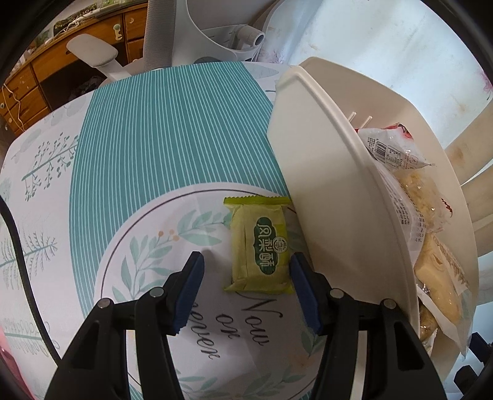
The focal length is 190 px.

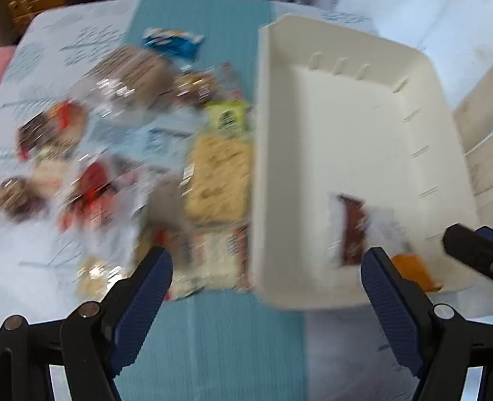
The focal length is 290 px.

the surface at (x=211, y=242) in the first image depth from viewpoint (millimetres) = 131
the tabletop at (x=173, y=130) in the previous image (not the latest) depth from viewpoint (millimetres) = 161
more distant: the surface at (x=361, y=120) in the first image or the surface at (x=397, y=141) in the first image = surface at (x=361, y=120) in the first image
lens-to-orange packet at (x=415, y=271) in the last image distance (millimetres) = 243
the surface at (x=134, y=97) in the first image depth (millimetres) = 169
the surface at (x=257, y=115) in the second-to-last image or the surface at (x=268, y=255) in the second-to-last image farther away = surface at (x=257, y=115) in the second-to-last image
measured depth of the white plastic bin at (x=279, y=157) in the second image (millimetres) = 328
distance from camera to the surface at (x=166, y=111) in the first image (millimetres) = 168
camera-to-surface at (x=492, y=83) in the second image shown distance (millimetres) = 214
